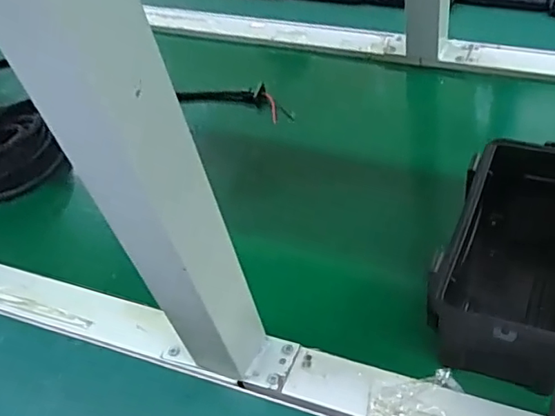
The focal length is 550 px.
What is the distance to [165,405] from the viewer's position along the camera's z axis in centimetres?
39.5

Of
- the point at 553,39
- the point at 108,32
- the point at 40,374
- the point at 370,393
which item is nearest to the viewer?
the point at 108,32

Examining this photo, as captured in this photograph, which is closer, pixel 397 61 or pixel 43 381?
pixel 43 381

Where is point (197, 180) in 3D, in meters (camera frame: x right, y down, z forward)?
(-0.039, -0.013, 0.296)

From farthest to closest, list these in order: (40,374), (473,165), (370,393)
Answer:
1. (40,374)
2. (473,165)
3. (370,393)

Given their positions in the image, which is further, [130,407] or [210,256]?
[130,407]

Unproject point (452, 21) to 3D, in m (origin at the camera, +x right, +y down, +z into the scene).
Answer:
(0.214, -0.223, 0.671)

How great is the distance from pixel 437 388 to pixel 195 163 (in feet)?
0.71

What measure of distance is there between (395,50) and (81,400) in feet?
1.64

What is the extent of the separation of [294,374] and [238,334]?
0.05 m

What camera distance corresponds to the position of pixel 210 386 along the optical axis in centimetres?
39.7

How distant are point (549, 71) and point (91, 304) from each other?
534mm

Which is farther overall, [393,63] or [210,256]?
[393,63]

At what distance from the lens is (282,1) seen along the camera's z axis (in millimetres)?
810

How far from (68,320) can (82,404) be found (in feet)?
0.25

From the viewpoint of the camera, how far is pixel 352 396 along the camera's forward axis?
36.0 cm

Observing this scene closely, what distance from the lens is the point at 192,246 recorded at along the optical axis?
30.6cm

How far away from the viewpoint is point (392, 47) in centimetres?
66.9

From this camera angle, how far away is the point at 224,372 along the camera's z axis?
39.5cm

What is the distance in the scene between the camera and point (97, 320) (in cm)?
46.5

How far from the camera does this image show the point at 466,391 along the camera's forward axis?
1.171ft

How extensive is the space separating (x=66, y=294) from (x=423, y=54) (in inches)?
17.82

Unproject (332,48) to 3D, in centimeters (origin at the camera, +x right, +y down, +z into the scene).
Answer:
(7.2, -19.0, 69.7)
